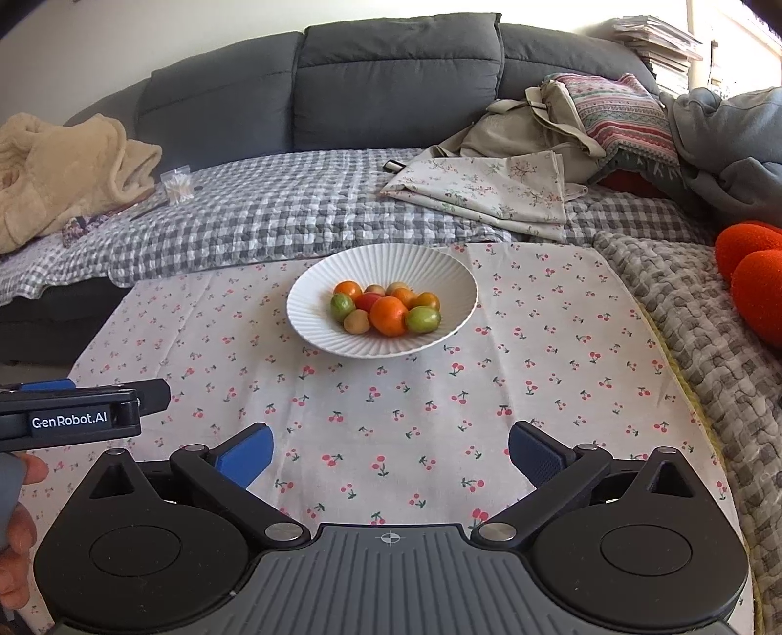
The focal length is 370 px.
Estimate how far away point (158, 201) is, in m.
0.793
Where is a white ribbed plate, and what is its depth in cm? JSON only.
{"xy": [422, 267], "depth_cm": 46.3}
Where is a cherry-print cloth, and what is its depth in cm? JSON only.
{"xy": [400, 439], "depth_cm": 30.8}
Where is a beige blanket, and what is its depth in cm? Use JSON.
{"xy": [104, 181], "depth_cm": 77.0}
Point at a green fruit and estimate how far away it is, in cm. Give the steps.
Pixel: (422, 318)
Edges: (405, 319), (440, 319)
Span in pixels = 440 - 405 = 35 px
Physical span ≈ 3.5 cm
Distance = focal length × physical span / span in pixels = 370 × 3.5 / 35 = 37.0 cm
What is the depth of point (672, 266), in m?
0.381
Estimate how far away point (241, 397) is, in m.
0.354
